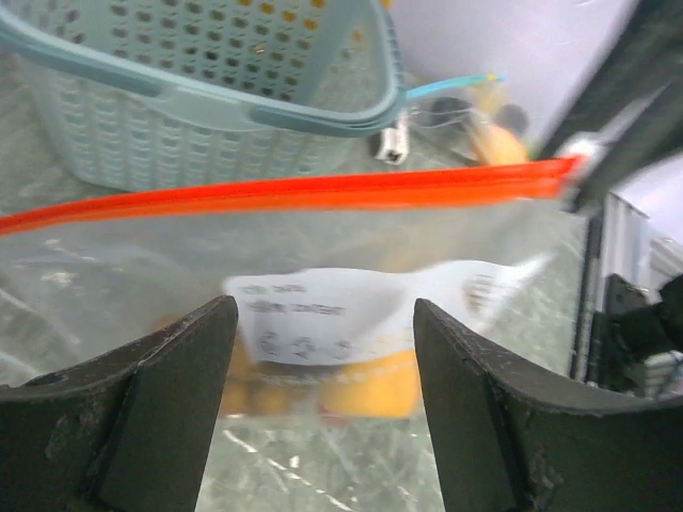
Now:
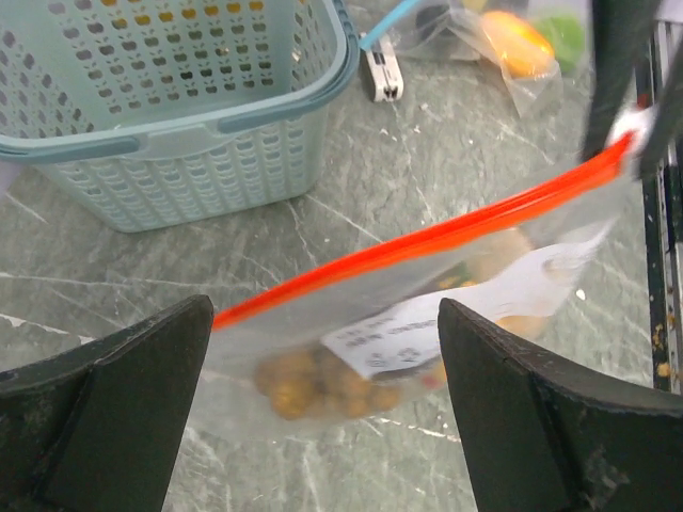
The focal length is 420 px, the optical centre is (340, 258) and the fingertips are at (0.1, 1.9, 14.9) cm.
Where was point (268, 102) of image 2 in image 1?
[307, 110]
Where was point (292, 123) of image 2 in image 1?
[318, 140]
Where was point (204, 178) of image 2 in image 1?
[201, 157]
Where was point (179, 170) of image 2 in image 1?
[182, 138]
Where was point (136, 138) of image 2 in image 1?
[162, 84]
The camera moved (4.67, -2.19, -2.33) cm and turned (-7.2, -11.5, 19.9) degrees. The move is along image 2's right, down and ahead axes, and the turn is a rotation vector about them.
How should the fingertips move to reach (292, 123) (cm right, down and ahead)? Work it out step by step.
In image 1: (318, 140)
Lens distortion: small
With the camera's turn undone = (318, 140) rotated by (7.2, 11.5, -19.9) degrees = (352, 82)
Disparity in x = 352 − 292 = 60 px
Pixels from centre = 352 − 340 = 12 px
Depth = (focal length × move right − pixels from centre × move ahead) ÷ disparity = (420 × 4.67 − 12 × (-2.33)) ÷ 60 = (1961.4 − (-27.96)) ÷ 60 = 1989.36 ÷ 60 = 33.2 cm
Right of the camera = (x − centre x) × depth ÷ focal length = (292 − 340) × 33.2 ÷ 420 = -3.8 cm
Down from the camera = (y − centre y) × depth ÷ focal length = (123 − 258) × 33.2 ÷ 420 = -10.7 cm
From the fingertips = (right, down, depth) − fingertips = (-3.8, -10.7, 33.2) − (0.1, 1.9, 14.9) = (-3.9, -12.6, 18.3) cm
Between the fingers? no
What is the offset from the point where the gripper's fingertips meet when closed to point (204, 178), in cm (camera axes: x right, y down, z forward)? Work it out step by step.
In image 1: (201, 157)
Lens distortion: small
With the camera's turn undone = (201, 157) rotated by (7.2, 11.5, -19.9) degrees = (252, 146)
Disparity in x = 252 − 204 = 48 px
Pixels from centre = 252 − 340 = -88 px
Depth = (focal length × move right − pixels from centre × move ahead) ÷ disparity = (420 × 4.67 − (-88) × (-2.33)) ÷ 48 = (1961.4 − 205.04) ÷ 48 = 1756.36 ÷ 48 = 36.6 cm
Right of the camera ≈ -12.0 cm
Down from the camera ≈ -7.1 cm
From the fingertips = (right, down, depth) − fingertips = (-12.0, -7.1, 36.6) − (0.1, 1.9, 14.9) = (-12.1, -9.0, 21.7) cm
Between the fingers? no
